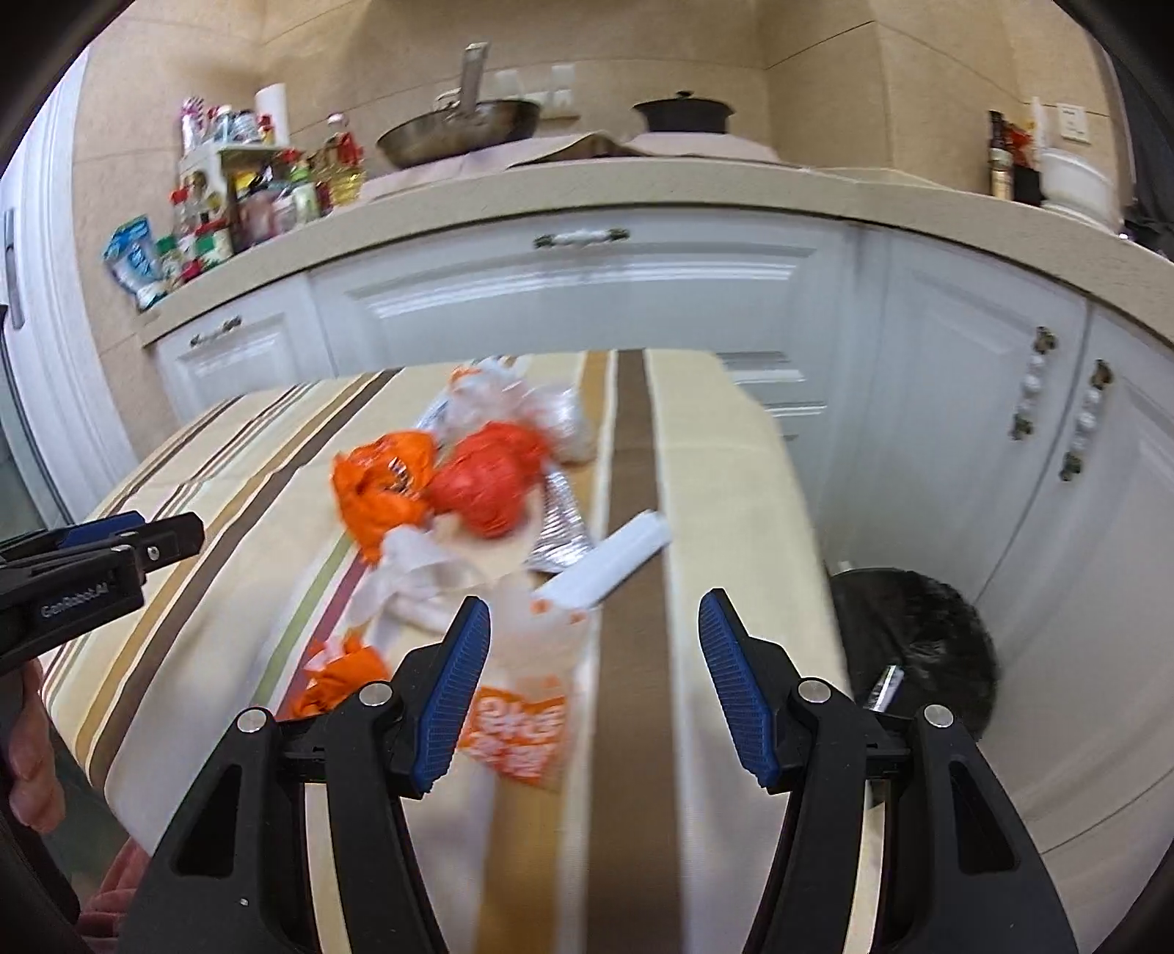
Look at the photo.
Q1. If a spotlight crossed the photo starting at the left edge, would it light the black-lined trash bin @ (916, 646) after or before lighting the centre? Return JSON.
A1. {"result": "after"}

Q2. To crop away whatever lies beyond the white crumpled tissue @ (412, 579), on the side opposite the white strip @ (608, 561), which edge of the image would you trim, right or left? Return JSON.
A2. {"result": "left"}

